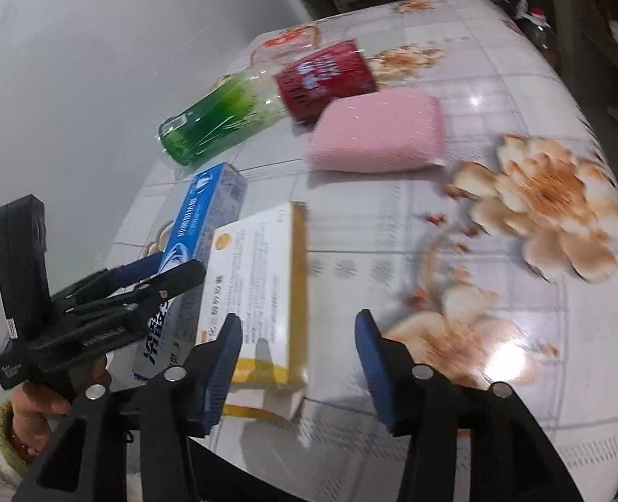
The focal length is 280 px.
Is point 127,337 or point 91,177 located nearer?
point 127,337

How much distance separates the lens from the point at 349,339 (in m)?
0.16

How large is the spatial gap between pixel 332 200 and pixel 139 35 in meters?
0.52

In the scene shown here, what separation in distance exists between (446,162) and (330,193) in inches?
3.64

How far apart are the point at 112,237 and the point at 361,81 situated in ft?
1.33

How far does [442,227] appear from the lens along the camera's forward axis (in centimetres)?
16.2

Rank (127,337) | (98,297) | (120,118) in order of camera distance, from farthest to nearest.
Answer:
(120,118), (98,297), (127,337)

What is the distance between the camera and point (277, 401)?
132 mm

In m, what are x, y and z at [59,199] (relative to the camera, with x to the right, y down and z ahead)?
(-0.359, -0.075, 0.285)

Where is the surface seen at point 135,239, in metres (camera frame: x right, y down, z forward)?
(-0.227, -0.015, 0.322)

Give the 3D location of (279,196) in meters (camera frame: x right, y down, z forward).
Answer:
(-0.026, -0.047, 0.243)

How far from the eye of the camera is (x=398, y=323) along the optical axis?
14.9cm

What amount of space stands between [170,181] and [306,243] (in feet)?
0.85

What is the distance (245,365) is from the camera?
0.14 metres

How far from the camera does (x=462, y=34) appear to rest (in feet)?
0.82

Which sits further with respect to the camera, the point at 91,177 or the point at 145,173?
the point at 145,173

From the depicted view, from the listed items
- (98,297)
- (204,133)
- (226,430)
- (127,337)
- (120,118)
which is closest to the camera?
(127,337)

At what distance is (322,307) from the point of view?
175mm

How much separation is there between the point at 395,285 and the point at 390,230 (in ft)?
0.13

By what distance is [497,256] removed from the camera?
0.446ft

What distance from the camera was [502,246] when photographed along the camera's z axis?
13.7cm

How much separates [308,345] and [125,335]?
0.355 ft

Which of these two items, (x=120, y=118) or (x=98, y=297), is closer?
(x=98, y=297)
